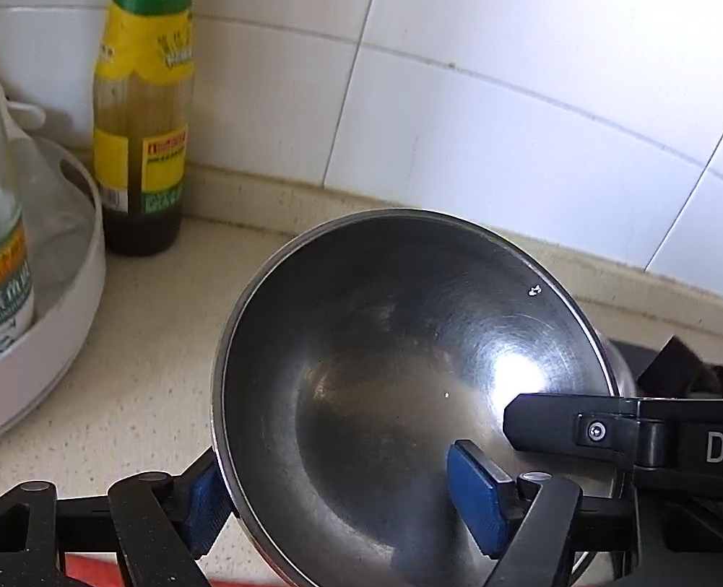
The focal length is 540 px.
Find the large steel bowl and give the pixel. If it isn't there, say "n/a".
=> (388, 358)
